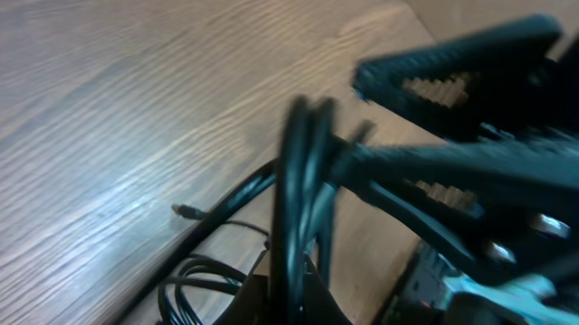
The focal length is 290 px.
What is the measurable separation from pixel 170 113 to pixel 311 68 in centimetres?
24.4

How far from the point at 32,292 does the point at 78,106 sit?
0.630ft

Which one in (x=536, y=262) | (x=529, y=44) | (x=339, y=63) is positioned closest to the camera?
(x=536, y=262)

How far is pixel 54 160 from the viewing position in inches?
12.00

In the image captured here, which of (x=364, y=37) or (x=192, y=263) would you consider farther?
(x=364, y=37)

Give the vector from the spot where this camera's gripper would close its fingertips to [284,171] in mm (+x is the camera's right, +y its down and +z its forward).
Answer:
(-1, -31, -13)

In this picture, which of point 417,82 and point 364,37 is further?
point 364,37

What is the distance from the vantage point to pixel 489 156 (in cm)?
8.2

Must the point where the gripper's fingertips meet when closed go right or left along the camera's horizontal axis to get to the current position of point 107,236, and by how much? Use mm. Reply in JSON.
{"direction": "left", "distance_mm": 193}

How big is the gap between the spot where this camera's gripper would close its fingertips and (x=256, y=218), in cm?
29.5

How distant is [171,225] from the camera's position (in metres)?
0.338

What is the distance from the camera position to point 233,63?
1.412 feet

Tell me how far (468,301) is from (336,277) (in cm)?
15.9

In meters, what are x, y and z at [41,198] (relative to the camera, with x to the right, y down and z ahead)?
(-0.250, 0.035, 0.292)

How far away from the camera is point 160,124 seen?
362 mm

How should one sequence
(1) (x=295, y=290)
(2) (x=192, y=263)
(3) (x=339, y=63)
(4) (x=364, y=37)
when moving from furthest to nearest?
(4) (x=364, y=37)
(3) (x=339, y=63)
(2) (x=192, y=263)
(1) (x=295, y=290)

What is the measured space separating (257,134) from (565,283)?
36.0 centimetres

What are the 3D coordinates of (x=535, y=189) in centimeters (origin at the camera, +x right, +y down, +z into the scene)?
(6.3, 0.7, 7.5)

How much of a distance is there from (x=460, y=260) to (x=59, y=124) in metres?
0.384

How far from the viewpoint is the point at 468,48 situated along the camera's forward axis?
12.0cm

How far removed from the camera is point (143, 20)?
1.269 ft

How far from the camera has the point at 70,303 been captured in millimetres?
281

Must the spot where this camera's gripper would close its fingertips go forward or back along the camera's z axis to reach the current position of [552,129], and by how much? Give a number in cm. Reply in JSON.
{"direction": "forward", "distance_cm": 1.8}

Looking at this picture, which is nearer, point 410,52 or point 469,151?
point 469,151

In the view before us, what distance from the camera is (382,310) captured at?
428mm

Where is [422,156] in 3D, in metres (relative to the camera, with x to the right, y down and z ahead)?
(0.040, -0.002, 0.088)

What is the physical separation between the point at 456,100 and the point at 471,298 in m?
0.290
